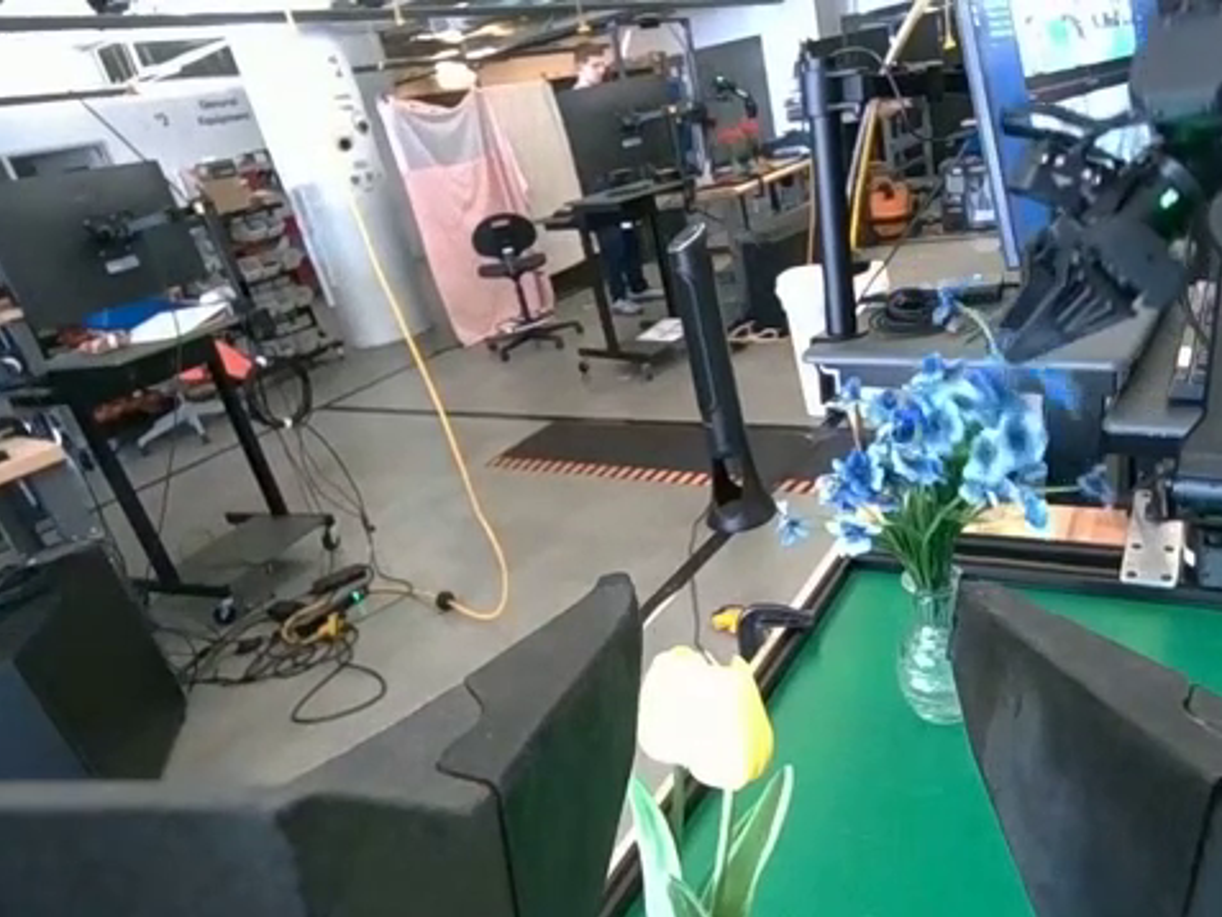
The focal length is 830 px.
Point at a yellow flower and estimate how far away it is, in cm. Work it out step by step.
Pixel: (703, 715)
Endpoints: (696, 776), (718, 665)
Size in the image = sqrt((718 - 696)^2 + (776 - 665)^2) = 113 px
Physical size: about 4.3 cm
Depth = focal length * physical size / size in the image = 830 * 4.3 / 113 = 31.6 cm
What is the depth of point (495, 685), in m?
0.07
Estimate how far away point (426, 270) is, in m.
5.98
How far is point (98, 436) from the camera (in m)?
2.92
